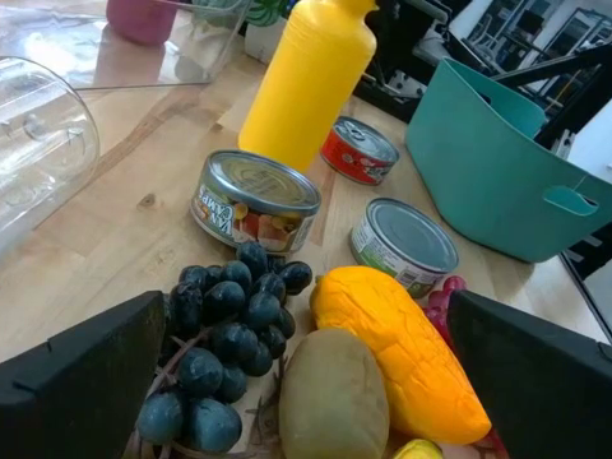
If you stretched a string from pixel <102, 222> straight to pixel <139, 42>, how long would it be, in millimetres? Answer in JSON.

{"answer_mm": 300}

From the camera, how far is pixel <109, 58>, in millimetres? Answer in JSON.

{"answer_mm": 393}

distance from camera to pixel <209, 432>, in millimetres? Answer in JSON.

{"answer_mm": 144}

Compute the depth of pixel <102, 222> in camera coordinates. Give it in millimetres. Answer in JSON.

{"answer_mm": 237}

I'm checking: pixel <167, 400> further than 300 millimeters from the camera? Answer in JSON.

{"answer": false}

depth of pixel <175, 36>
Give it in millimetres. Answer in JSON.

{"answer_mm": 484}

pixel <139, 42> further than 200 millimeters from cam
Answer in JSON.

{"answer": true}

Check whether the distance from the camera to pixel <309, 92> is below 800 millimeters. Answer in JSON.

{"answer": true}

